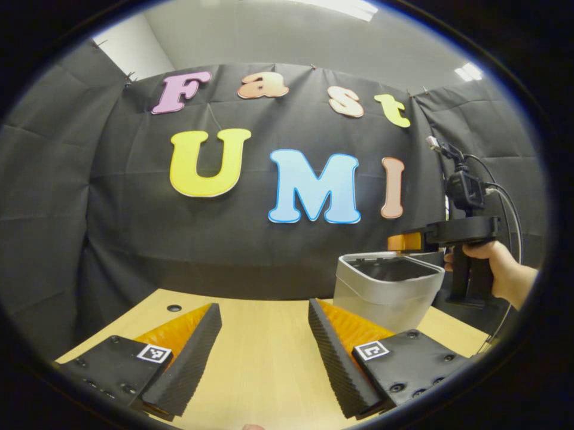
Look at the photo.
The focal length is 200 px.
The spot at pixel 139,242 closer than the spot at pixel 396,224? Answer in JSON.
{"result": true}

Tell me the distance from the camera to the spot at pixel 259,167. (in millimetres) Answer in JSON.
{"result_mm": 777}

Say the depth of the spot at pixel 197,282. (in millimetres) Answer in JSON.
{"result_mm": 713}

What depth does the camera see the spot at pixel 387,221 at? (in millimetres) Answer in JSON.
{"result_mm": 878}

